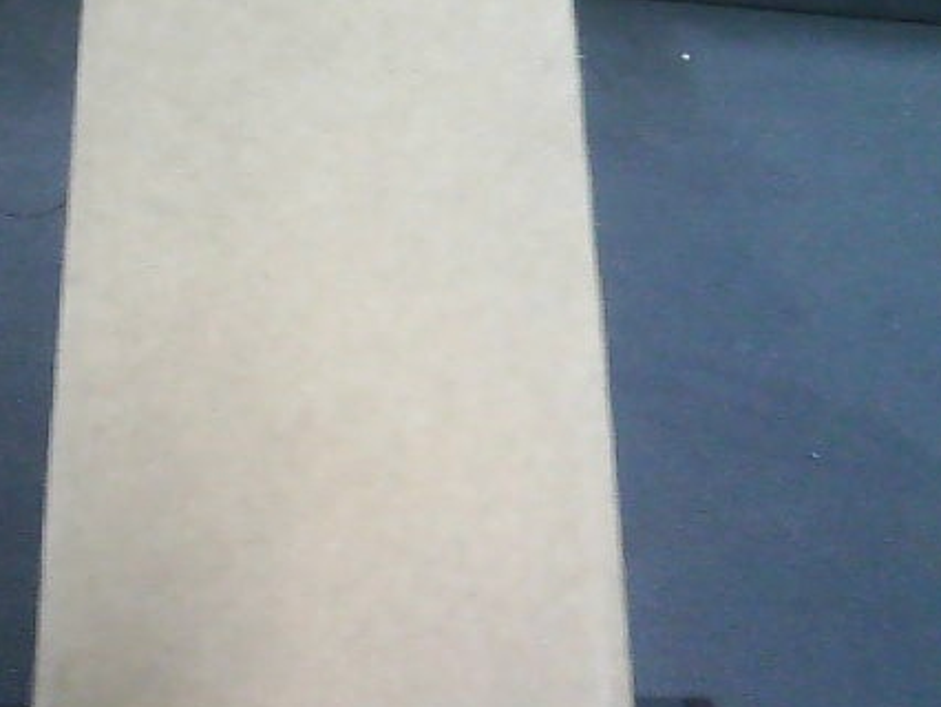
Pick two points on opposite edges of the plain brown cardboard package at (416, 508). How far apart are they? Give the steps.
Real size ≈ 4.6 cm
Endpoints: (47, 508), (617, 508)
Size in pixels = 617 − 47 = 570 px
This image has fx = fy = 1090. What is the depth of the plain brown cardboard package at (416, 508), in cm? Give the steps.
Distance = focal length × real size / size in pixels = 1090 × 4.6 / 570 = 8.8 cm
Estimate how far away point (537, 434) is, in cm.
9.0
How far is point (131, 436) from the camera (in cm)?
9.0
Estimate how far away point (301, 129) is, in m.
0.098
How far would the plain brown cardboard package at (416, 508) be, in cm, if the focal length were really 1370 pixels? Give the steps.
Distance = focal length × real size / size in pixels = 1370 × 4.6 / 570 = 11.1 cm
